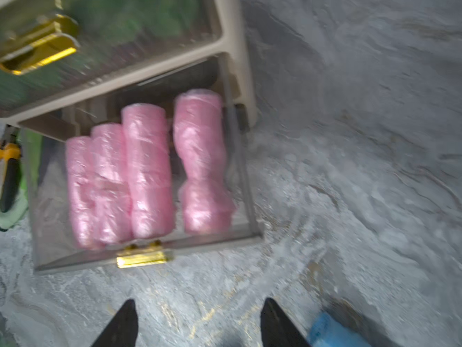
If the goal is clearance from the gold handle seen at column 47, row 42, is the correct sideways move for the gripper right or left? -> right
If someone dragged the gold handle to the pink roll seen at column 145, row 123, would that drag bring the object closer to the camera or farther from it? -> farther
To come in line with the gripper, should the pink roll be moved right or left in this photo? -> right
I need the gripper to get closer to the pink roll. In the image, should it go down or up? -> up
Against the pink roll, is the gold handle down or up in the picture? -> up
